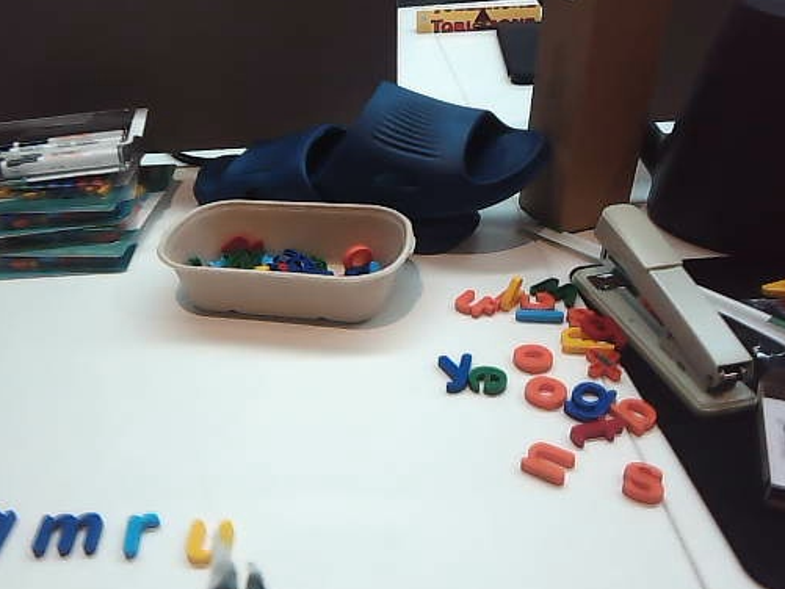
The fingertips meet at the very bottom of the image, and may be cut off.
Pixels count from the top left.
### how far the stapler near (643, 287) from gripper fingers
Report lengths in cm.
43.1

